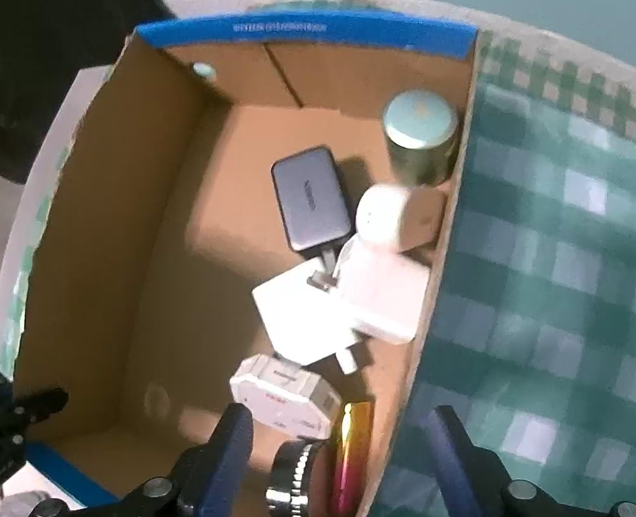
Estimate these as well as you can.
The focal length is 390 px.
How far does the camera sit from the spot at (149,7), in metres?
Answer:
0.810 metres.
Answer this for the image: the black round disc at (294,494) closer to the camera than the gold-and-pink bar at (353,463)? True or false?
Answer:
True.
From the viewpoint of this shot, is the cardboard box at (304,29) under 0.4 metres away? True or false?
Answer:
True.
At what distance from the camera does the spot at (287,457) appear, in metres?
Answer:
0.206 metres.
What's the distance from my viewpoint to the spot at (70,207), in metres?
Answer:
0.221 metres.
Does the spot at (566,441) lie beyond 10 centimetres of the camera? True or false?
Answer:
True.
